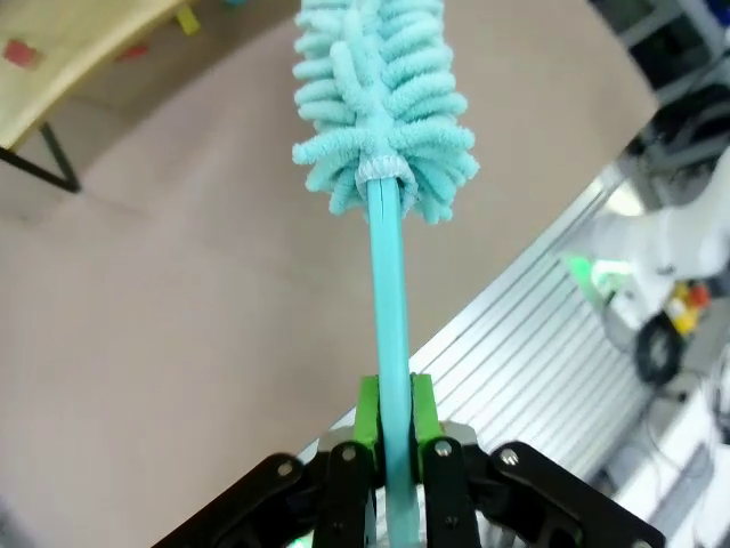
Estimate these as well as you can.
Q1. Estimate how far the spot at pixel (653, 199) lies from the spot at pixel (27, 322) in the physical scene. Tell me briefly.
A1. That's roughly 2230 millimetres.

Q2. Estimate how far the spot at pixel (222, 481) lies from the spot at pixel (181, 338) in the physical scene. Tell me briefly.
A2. That's roughly 172 millimetres.

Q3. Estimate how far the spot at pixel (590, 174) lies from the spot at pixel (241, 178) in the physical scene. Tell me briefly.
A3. That's roughly 471 millimetres.

